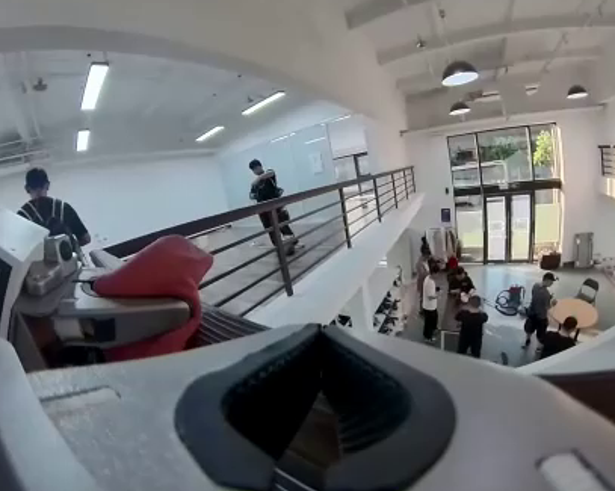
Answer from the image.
Question: the point at (437,245) vs the point at (263,123), which is further away
Answer: point at (437,245)

Question: Looking from the camera, how much further away is the point at (473,112) than the point at (516,77)? [feet] Just the number.
Answer: 4.2

Question: Give me the direct distance from the point at (203,135) to the point at (305,127). [feet] Just the number.
Answer: 9.5

Question: Compute the depth of the point at (305,127) in camera coordinates. [feet] Just the number.
Answer: 15.7

